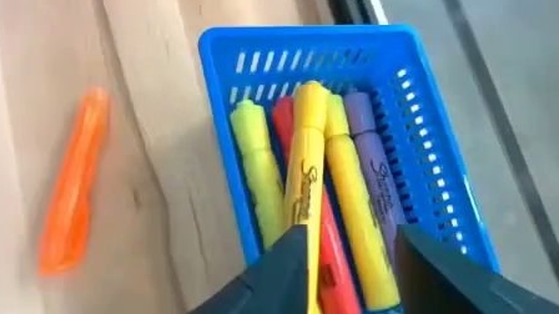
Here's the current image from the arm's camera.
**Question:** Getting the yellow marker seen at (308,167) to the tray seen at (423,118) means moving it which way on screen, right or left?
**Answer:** right

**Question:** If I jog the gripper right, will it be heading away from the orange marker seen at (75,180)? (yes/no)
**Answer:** yes

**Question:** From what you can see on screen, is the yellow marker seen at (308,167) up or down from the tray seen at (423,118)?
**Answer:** down

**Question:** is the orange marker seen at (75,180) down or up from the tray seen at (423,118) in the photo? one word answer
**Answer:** down

